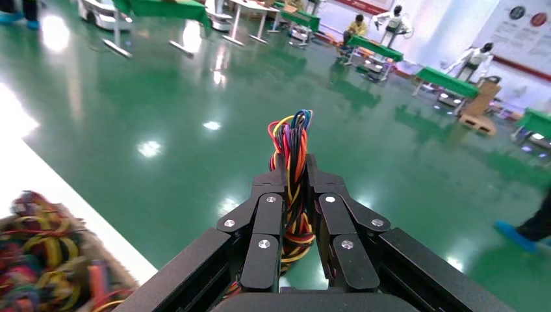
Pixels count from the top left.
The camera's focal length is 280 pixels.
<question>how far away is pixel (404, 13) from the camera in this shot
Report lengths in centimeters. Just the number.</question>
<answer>498.8</answer>
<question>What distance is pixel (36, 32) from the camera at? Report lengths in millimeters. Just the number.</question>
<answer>2802</answer>
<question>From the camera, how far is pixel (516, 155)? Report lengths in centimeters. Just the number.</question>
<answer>359.5</answer>
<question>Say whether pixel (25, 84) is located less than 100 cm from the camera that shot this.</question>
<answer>No</answer>
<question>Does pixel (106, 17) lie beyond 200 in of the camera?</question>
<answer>No</answer>
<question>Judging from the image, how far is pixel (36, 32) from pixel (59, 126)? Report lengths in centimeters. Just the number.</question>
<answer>175.6</answer>
